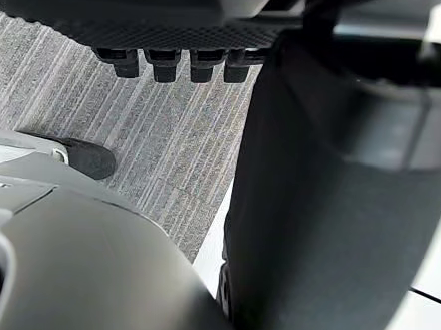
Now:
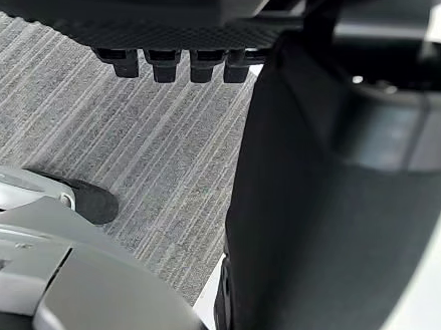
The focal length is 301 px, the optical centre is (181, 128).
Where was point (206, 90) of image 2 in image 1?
hidden
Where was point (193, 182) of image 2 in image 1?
[188, 127]
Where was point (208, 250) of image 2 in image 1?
[211, 191]
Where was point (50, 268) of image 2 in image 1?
moved
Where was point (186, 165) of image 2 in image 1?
[179, 111]
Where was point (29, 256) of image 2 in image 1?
moved
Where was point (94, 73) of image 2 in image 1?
hidden
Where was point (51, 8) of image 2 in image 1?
on the gripper
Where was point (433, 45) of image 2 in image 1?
on the gripper
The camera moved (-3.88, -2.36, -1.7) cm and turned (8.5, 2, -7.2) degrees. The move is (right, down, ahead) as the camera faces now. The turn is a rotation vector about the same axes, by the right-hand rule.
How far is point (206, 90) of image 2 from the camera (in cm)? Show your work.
Match in image 1: hidden, so can't triangulate
Estimated depth ≈ 68.5 cm
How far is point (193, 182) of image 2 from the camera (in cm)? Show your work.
Match in image 1: (188, 127)
Lens distortion: small
Corrected for the turn = (188, 127) rotated by (-8.5, -2, 7.2) degrees = (175, 172)
Parallax in x = 175 - 193 = -18 px
Pixels from centre = 175 - 181 = -6 px
Depth = (focal length * move right - pixels from centre * move ahead) / parallax = (301 * (-3.88) - (-6) * (-1.7)) / (-18) = (-1167.88 - 10.2) / (-18) = -1178.08 / (-18) = 65.4 cm
